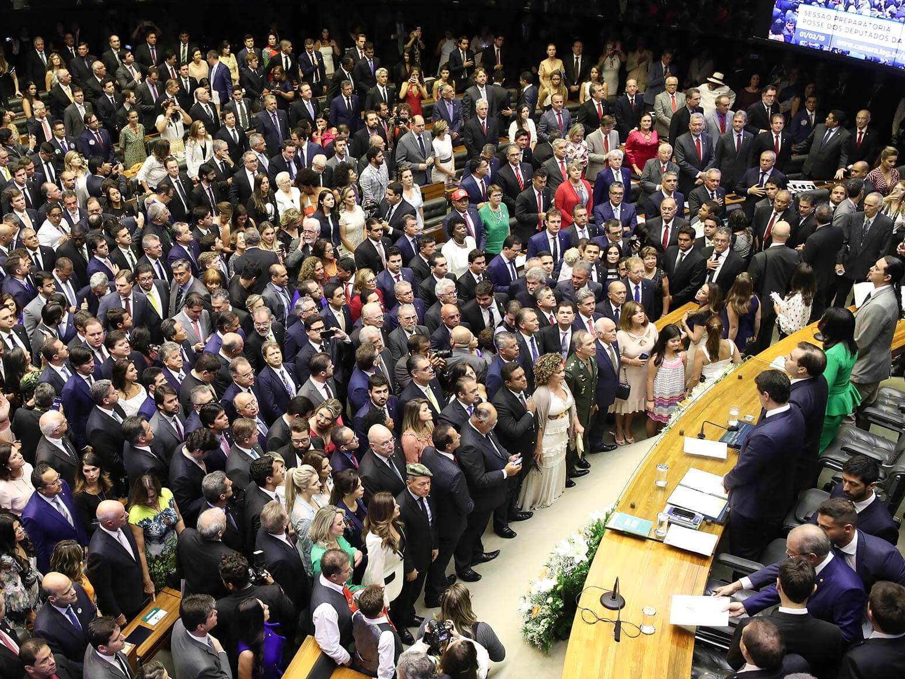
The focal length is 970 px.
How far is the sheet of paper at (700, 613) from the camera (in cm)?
531.6
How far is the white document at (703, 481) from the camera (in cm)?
642.6
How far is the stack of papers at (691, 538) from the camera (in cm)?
593.0
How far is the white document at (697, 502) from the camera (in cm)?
622.7
